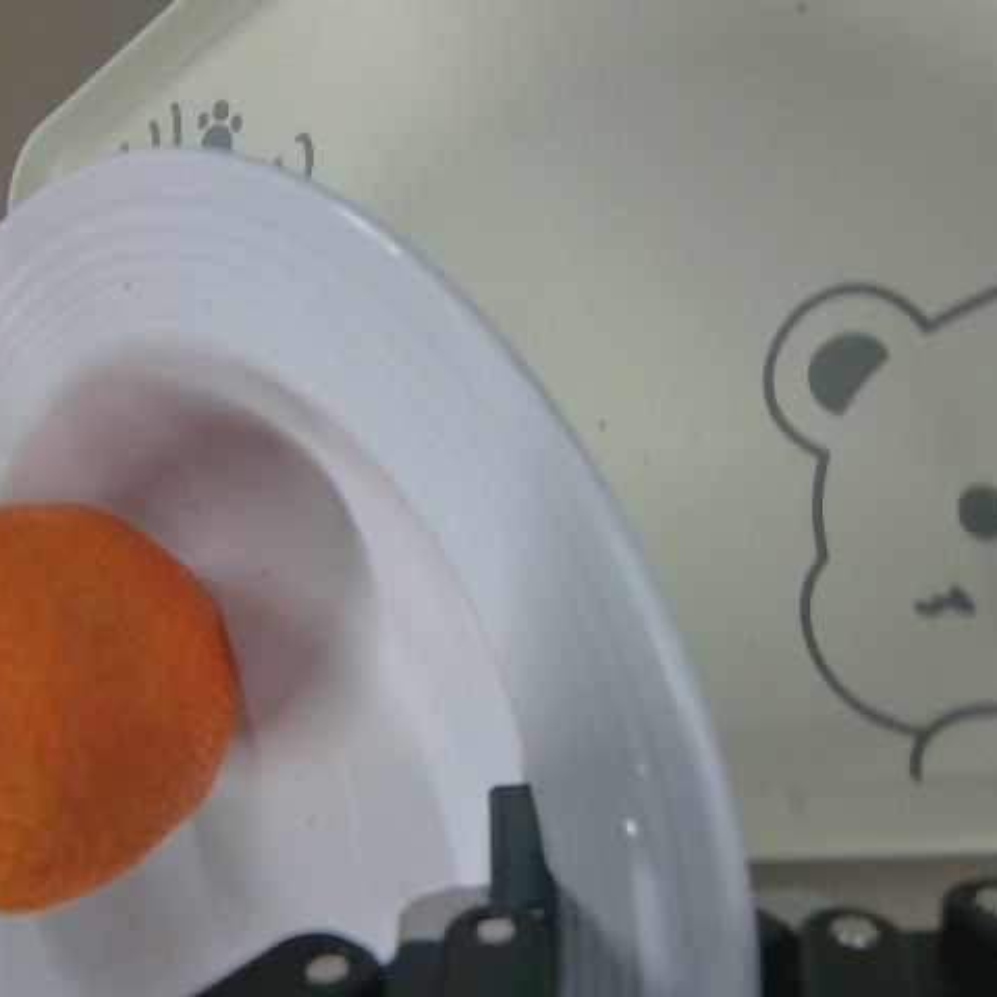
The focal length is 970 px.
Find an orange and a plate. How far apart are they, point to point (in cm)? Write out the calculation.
Orange: at (28, 680), depth ≈ 14.3 cm
Plate: at (190, 347), depth ≈ 14.9 cm
Difference across the image ≈ 5.5 cm
Depth difference = 14.9 - 14.3 = 0.6 cm
Total distance = sqrt(difference across the image^2 + depth difference^2) = sqrt(5.5^2 + 0.6^2) = 5.5 cm
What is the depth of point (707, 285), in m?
0.22
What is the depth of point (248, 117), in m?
0.30
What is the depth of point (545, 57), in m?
0.24
